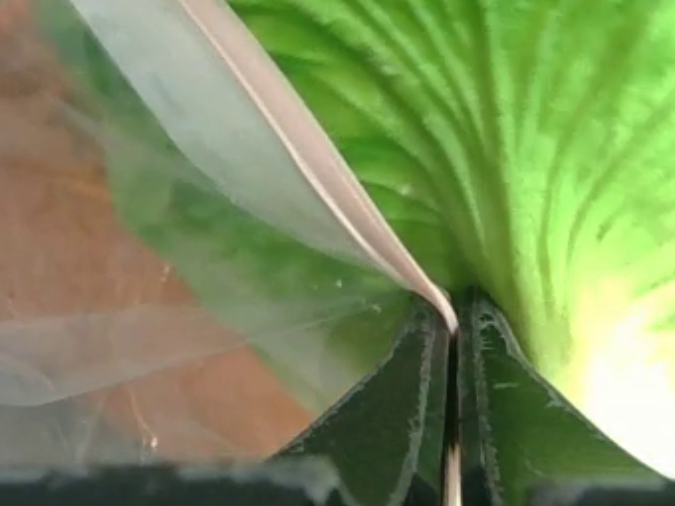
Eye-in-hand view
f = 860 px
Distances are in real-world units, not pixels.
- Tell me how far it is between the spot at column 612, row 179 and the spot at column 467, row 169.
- 27 millimeters
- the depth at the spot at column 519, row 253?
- 149 millimeters
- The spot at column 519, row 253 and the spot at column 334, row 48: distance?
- 47 millimeters
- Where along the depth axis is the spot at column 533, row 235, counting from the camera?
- 149 millimeters
